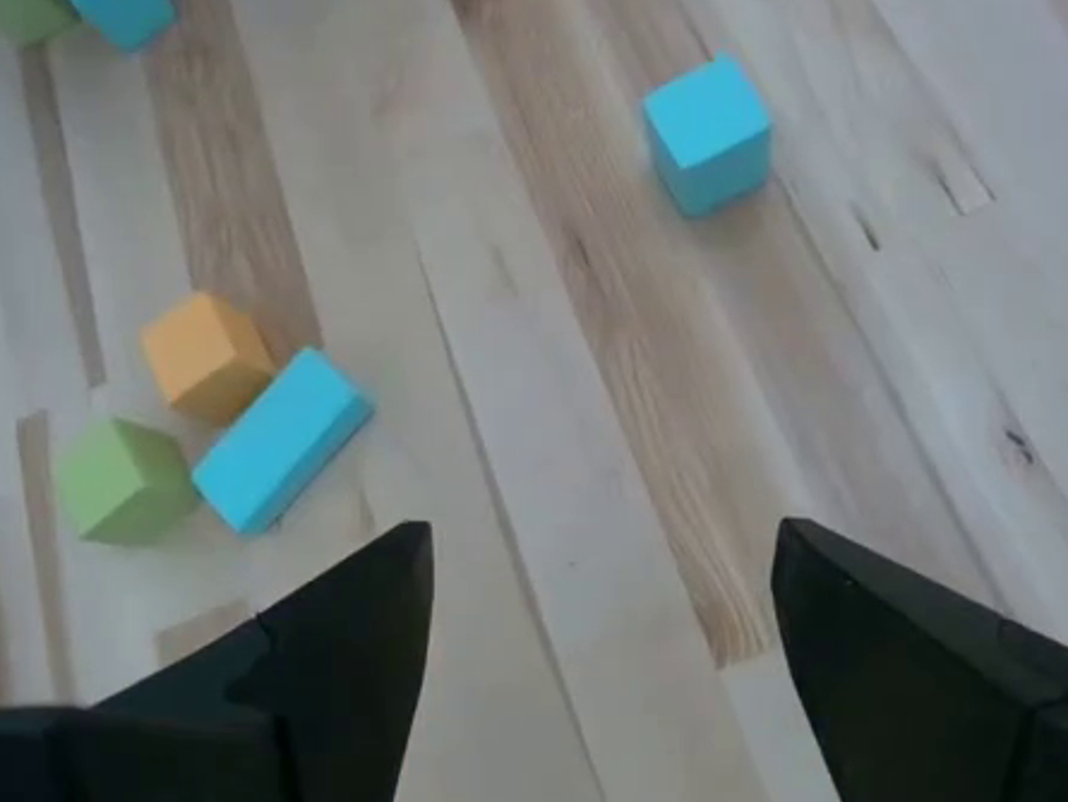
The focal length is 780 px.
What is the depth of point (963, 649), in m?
0.07
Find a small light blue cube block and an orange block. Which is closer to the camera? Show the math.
Small light blue cube block: pixel (706, 116), depth ≈ 23.0 cm
Orange block: pixel (212, 361), depth ≈ 25.3 cm
Depths: 23.0 < 25.3
Closer to the camera: small light blue cube block
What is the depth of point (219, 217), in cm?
30.4
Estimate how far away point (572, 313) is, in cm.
25.8
